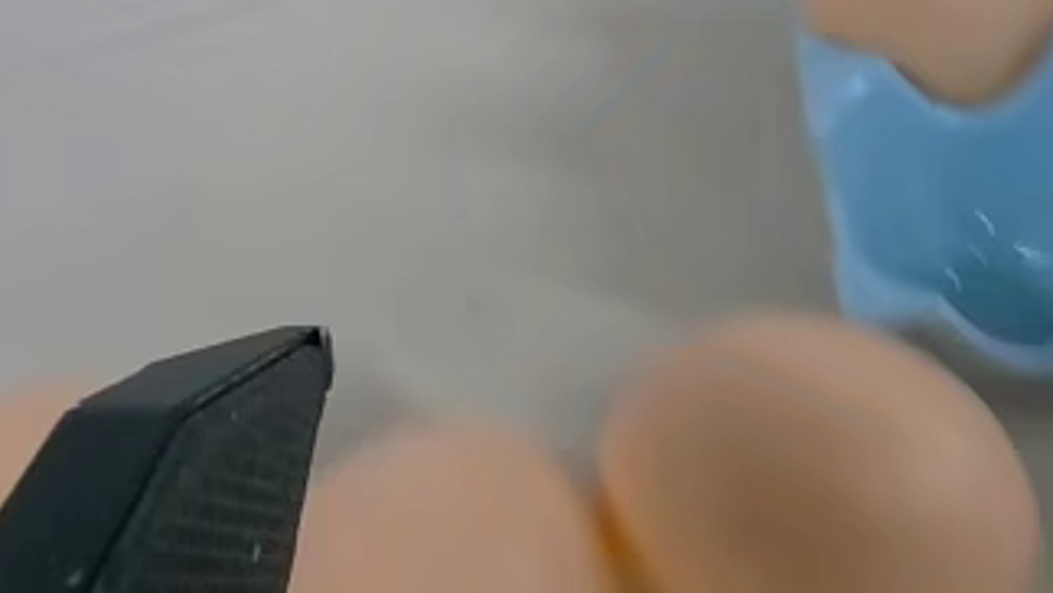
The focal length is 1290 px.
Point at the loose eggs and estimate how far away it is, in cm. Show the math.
Location: (806, 493)
Edges: (648, 581), (989, 411)
Span in pixels = sqrt((989 - 648)^2 + (581 - 411)^2) = 381 px
True span ≈ 4.3 cm
Depth = focal length * true span / span in pixels = 1290 * 4.3 / 381 = 14.6 cm
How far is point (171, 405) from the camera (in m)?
0.076
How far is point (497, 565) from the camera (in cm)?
13.2
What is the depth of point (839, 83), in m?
0.190
